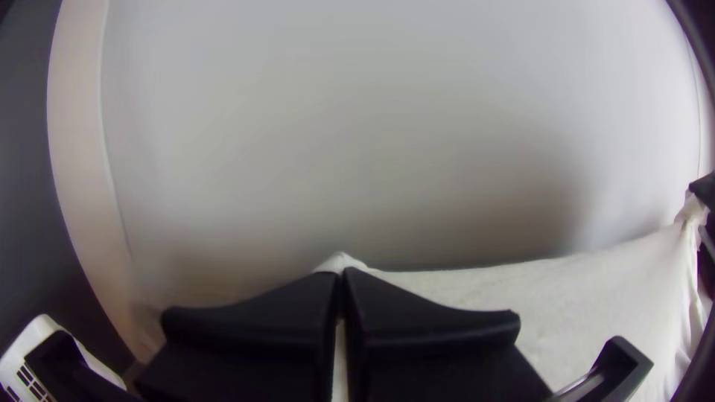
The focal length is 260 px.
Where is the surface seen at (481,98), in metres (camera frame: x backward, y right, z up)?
(-0.252, 0.168, 0.127)

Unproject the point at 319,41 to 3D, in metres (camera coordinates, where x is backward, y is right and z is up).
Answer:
(-0.251, -0.023, 0.189)

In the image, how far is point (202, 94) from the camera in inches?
11.30

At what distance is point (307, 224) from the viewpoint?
1.107 feet

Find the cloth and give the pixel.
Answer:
[596,284]

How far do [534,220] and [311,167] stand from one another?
325mm

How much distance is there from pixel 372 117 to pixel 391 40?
0.096 meters

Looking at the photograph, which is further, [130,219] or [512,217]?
[130,219]

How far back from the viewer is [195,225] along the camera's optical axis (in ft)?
1.200

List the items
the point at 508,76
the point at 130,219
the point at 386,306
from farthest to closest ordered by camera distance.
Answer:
the point at 130,219
the point at 508,76
the point at 386,306

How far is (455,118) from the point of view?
10.47 inches

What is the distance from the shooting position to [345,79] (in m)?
0.265

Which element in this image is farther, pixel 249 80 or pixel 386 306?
pixel 249 80

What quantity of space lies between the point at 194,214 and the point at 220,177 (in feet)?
0.294

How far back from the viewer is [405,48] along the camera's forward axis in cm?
24.3

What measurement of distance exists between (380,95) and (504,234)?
254 millimetres

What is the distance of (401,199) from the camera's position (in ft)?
1.014

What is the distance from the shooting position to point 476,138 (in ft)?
0.887
